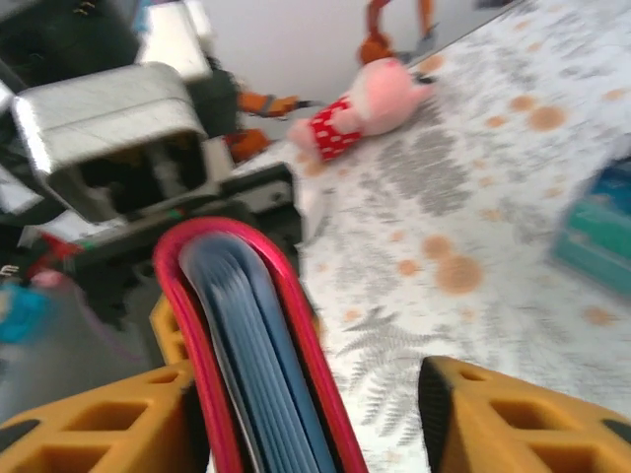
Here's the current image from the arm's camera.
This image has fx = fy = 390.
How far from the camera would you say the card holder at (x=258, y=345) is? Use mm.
74 mm
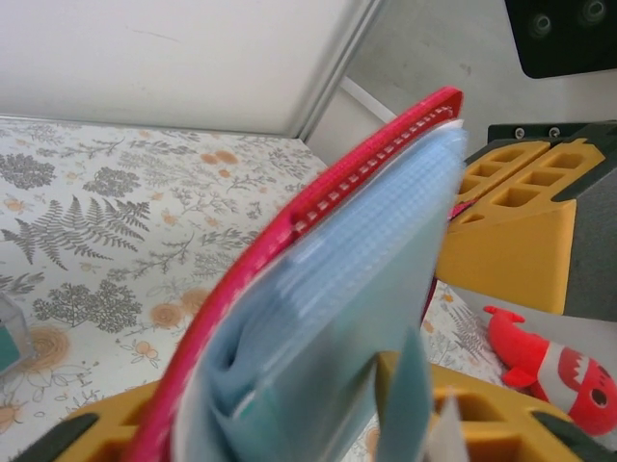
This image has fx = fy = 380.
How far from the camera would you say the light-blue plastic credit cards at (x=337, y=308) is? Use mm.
71 mm
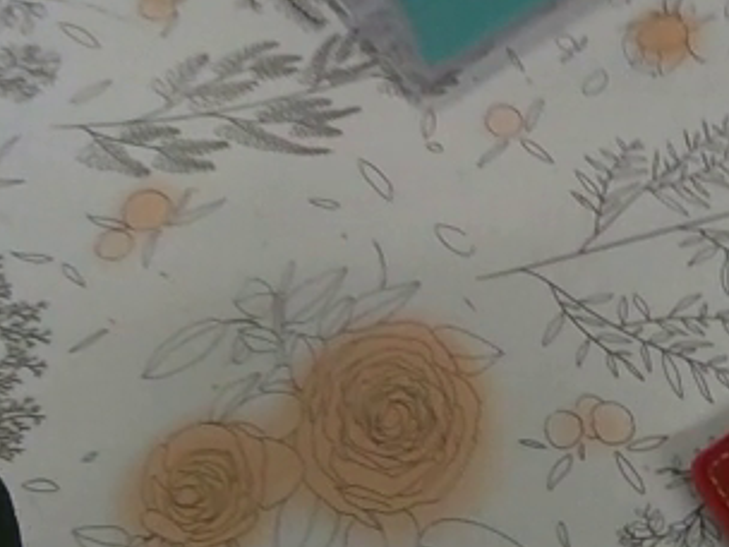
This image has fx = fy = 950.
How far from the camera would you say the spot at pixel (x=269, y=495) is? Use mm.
209 mm
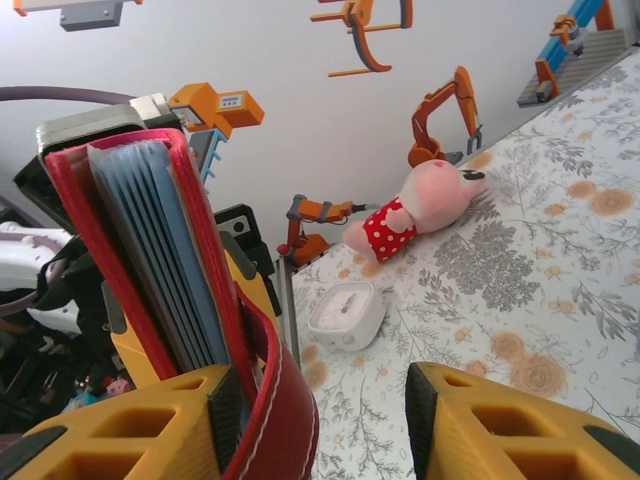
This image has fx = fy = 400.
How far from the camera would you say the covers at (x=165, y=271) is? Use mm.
82 mm
